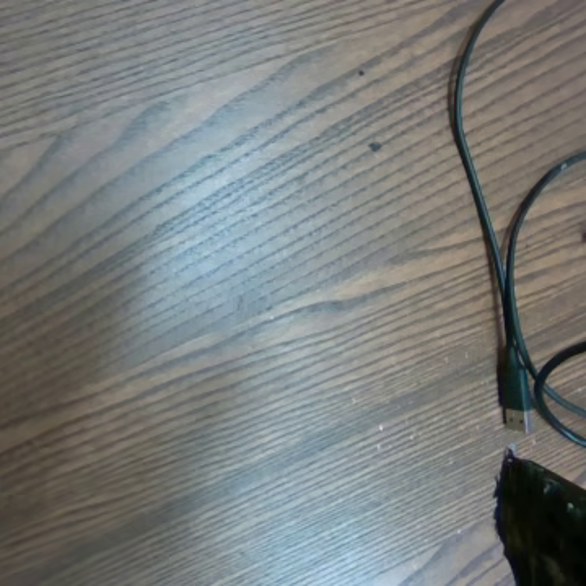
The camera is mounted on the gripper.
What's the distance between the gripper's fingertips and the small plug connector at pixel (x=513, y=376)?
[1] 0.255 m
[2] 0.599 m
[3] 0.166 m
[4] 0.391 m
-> 1
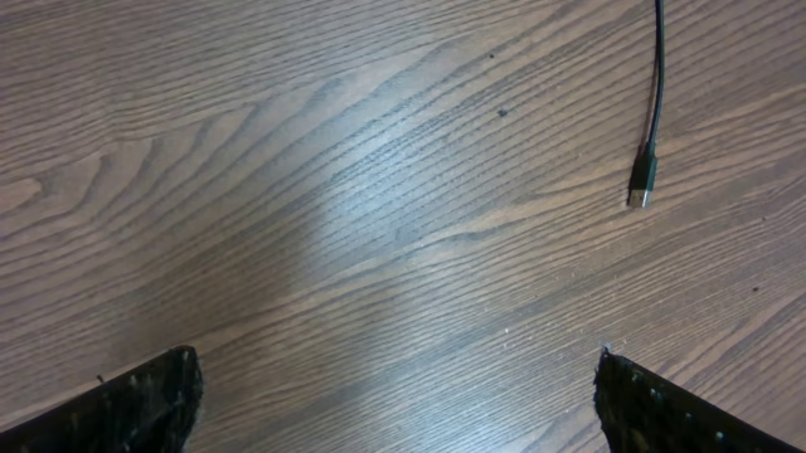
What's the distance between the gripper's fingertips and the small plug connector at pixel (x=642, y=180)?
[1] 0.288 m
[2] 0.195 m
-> 1
